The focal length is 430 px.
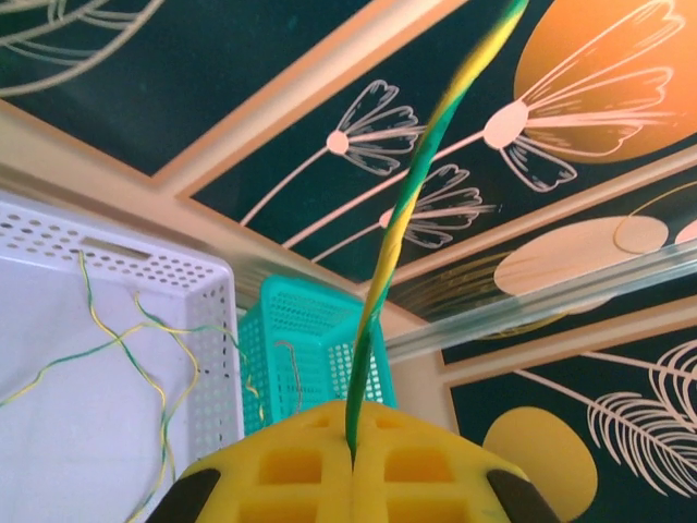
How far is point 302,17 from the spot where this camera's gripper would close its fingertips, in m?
0.292

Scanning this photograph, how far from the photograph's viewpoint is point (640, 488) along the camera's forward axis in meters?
0.614

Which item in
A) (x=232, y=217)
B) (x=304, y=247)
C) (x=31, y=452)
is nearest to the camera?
(x=31, y=452)

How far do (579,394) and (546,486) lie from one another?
0.512ft

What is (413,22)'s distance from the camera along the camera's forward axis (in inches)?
12.21

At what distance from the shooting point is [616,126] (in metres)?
0.423

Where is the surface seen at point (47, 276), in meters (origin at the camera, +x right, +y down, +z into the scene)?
(-0.289, 0.012, 0.412)

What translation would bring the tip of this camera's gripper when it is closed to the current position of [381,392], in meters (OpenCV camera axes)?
(0.052, 0.163, 0.564)

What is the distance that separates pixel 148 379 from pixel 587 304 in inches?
26.83

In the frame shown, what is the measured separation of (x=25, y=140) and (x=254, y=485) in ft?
1.390

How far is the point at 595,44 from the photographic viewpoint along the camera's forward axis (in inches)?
13.37

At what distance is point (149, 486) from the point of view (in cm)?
41.9

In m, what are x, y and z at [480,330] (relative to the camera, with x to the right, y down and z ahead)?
(0.257, 0.127, 0.822)

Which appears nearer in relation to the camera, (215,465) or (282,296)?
(215,465)

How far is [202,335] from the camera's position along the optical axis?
502mm

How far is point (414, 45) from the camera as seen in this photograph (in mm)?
326

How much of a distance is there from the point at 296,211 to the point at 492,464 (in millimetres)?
444

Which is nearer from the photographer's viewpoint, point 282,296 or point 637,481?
point 282,296

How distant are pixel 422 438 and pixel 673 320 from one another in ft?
2.491

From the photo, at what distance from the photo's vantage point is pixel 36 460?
0.355 meters

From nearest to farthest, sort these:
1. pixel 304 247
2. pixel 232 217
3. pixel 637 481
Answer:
pixel 232 217, pixel 304 247, pixel 637 481

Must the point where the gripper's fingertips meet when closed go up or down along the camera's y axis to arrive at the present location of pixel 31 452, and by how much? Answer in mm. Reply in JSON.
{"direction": "down", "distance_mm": 122}

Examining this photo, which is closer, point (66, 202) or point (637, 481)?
point (66, 202)

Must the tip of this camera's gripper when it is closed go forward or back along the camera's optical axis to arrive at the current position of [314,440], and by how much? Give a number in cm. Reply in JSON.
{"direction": "back", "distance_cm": 2.1}

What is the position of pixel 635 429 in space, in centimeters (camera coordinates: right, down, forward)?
(43.3, 24.8, 63.9)

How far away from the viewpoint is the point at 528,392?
0.747 metres

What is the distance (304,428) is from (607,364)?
2.484 ft
